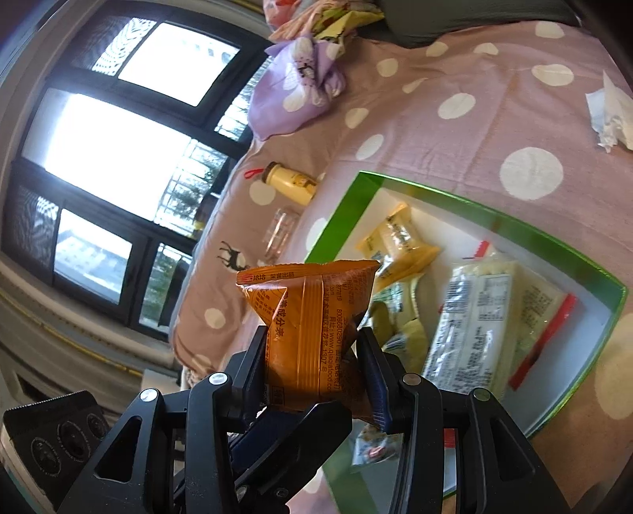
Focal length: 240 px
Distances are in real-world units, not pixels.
As the crow flies, the spot at (422, 314) to the spot at (287, 376) is 156 mm.
From where the picture was taken, the spot at (422, 314) is about 202 mm away.
From the look of it, the spot at (492, 111) is 196 mm from the camera.
